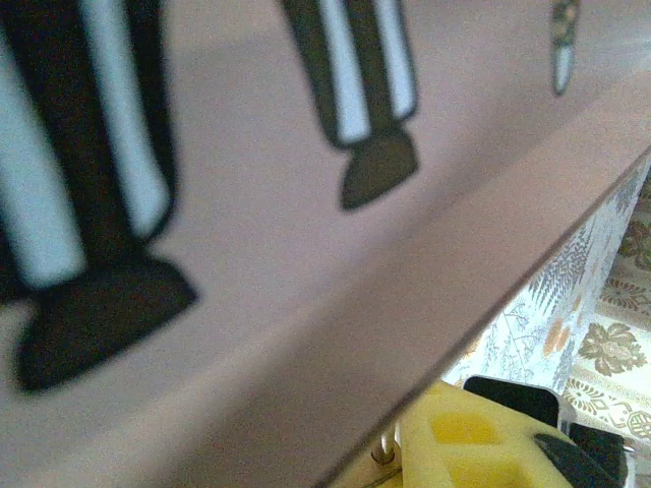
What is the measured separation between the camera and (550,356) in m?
0.391

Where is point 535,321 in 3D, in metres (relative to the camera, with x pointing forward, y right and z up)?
(0.327, 0.172, -0.064)

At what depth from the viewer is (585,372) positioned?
510mm

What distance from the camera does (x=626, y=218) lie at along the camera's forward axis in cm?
45.1

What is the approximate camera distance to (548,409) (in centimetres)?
16.3

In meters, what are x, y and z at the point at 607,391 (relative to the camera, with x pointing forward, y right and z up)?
(0.491, 0.349, -0.185)

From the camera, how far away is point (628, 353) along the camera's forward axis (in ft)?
1.592

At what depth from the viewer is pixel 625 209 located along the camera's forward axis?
0.436 m

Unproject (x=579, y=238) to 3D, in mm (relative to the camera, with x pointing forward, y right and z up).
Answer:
(346, 221, 5)

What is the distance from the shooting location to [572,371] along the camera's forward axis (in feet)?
1.708

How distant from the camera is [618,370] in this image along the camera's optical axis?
0.487m

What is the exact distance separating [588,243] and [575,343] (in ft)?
0.458

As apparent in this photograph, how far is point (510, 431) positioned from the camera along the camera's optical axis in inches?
2.45

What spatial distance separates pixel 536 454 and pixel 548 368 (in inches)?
15.87
